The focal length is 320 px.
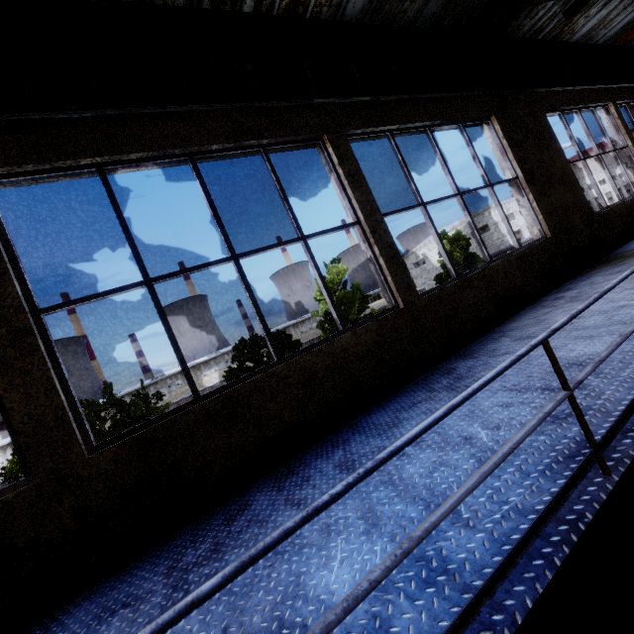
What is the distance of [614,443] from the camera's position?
1.57 metres

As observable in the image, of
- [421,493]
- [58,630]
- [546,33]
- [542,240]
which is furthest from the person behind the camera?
[546,33]

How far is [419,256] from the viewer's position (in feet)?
185

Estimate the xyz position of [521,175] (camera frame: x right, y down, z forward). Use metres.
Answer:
(4.01, -2.77, 6.21)

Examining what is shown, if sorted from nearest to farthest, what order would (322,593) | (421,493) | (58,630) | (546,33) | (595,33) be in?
(322,593)
(421,493)
(58,630)
(546,33)
(595,33)

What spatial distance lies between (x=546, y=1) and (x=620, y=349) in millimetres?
6762

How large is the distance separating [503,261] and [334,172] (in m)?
3.26

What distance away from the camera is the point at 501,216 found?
5.84 m

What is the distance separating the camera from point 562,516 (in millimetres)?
1303

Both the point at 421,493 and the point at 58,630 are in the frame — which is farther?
the point at 58,630

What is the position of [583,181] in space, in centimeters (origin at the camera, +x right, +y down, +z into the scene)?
(4682, -2371, 5559)

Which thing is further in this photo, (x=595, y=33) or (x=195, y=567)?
(x=595, y=33)

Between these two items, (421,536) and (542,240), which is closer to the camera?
(421,536)

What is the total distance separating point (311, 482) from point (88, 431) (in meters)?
1.96

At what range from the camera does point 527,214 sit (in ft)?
20.9

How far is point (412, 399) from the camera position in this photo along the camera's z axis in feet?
11.2

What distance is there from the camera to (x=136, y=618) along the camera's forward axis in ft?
6.08

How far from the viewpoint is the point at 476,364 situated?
3.65 m

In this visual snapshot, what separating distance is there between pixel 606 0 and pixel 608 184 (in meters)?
72.4

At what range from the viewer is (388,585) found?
1.34 m

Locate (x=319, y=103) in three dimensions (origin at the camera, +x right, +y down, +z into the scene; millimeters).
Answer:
(35, -3020, 4484)

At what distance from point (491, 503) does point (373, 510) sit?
2.15ft

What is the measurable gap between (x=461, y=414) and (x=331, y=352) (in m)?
1.57
